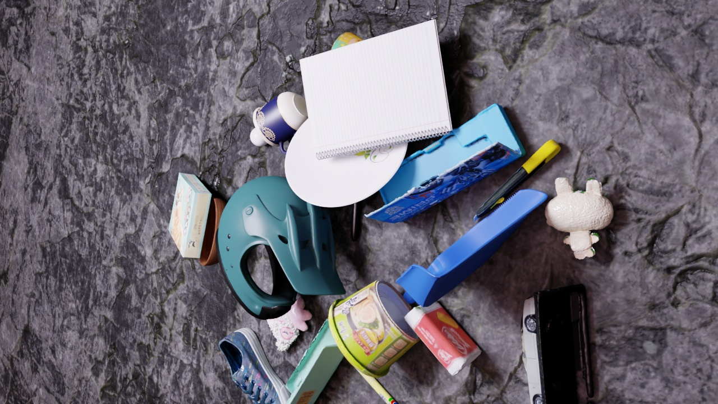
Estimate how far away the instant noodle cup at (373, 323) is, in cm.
84.6
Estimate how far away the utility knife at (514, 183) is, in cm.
77.2
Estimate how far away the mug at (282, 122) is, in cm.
99.5
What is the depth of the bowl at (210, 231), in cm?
109.9
